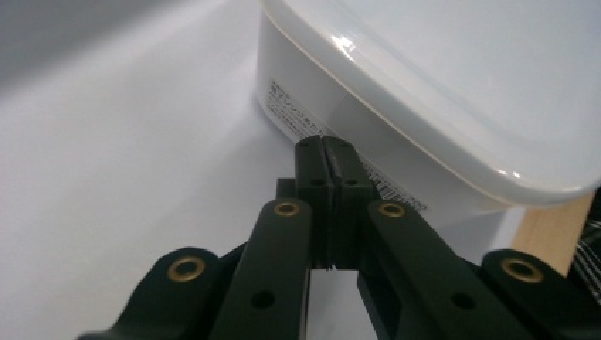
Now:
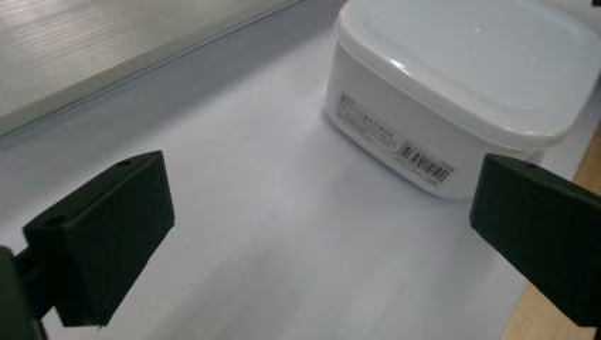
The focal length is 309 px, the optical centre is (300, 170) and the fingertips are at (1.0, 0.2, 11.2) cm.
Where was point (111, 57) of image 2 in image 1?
out of view
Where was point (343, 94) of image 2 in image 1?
[274, 83]
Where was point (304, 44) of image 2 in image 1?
out of view
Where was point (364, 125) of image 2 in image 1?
[306, 130]
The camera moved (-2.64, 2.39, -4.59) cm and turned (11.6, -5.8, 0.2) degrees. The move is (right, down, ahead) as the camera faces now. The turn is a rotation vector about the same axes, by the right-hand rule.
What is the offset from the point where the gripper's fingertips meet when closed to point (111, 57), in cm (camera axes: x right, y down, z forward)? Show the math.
In image 1: out of view, so can't triangulate
Estimated depth: about 18.0 cm
Right of the camera: about -11.2 cm
Down from the camera: about -6.7 cm
Offset = (right, down, depth) - fingertips = (-11.2, -6.7, 18.0) - (1.0, 0.2, 11.2) = (-12.2, -6.9, 6.8) cm
If I closed now, would that point be between the fingertips? no
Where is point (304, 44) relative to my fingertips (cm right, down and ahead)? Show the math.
In image 1: out of view, so can't triangulate
Estimated depth: about 23.6 cm
Right of the camera = (x - centre x) * depth / focal length = (304 - 300) * 23.6 / 309 = 0.3 cm
Down from the camera = (y - centre y) * depth / focal length = (44 - 170) * 23.6 / 309 = -9.6 cm
Offset = (right, down, depth) - fingertips = (0.3, -9.6, 23.6) - (1.0, 0.2, 11.2) = (-0.7, -9.8, 12.4) cm
If I closed now, would that point be between the fingertips? no
